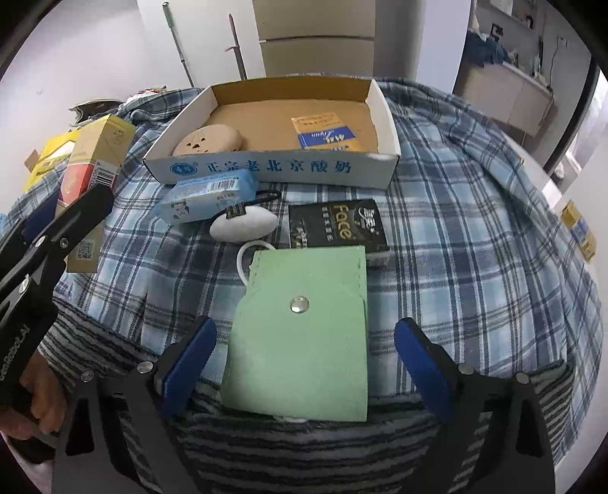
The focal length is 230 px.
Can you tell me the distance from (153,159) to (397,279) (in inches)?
9.52

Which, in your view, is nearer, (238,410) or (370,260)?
(238,410)

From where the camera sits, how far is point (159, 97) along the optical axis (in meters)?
0.281

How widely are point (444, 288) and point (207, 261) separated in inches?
7.08

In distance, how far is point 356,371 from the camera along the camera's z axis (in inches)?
3.80

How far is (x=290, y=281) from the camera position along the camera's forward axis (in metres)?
0.128

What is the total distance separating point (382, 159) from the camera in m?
0.164

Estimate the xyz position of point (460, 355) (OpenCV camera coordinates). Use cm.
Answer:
(10.8, 7.0, 12.3)

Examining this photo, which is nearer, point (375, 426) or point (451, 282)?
point (375, 426)

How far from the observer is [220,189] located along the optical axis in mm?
159

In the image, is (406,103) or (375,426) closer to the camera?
(375,426)

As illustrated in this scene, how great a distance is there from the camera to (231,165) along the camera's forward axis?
0.610ft

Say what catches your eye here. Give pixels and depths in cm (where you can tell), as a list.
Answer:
- white cable [247, 258]
- green snap pouch [304, 330]: 11.1 cm
- open cardboard box [274, 165]: 18.2 cm
- blue tissue pack [207, 195]: 15.9 cm

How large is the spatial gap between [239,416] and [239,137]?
0.252 m

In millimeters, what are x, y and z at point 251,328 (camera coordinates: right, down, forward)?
(-27, 39, 115)

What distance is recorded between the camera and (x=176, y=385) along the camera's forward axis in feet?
0.211

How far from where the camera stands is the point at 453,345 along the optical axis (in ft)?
0.417

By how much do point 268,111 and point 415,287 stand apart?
277 millimetres
